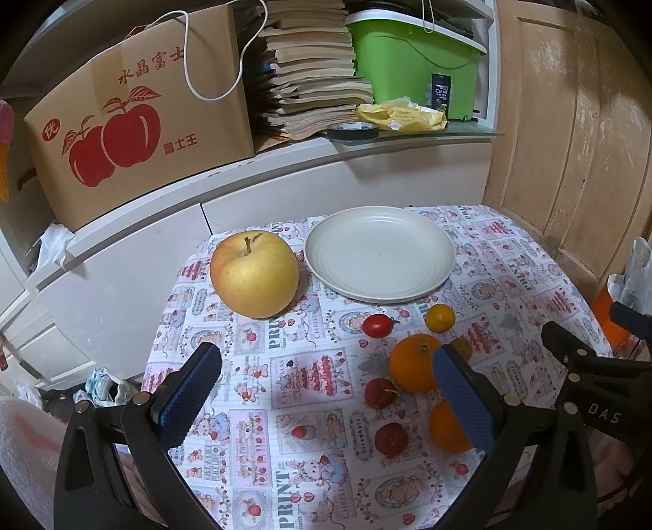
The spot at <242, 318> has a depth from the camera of 26.8 cm.
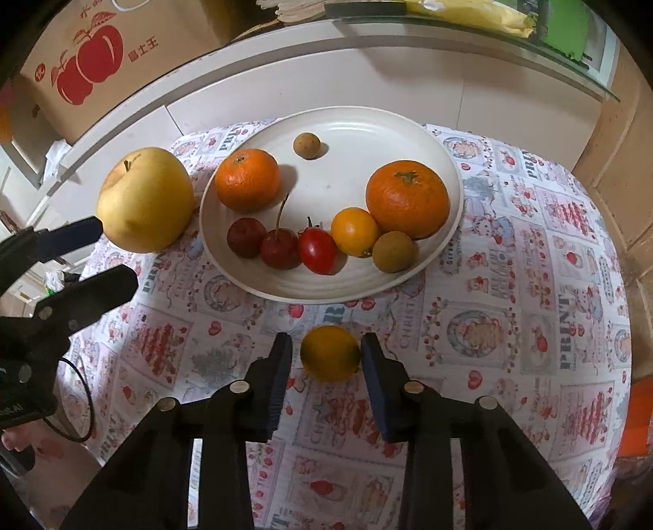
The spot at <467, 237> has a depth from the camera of 15.0 cm.
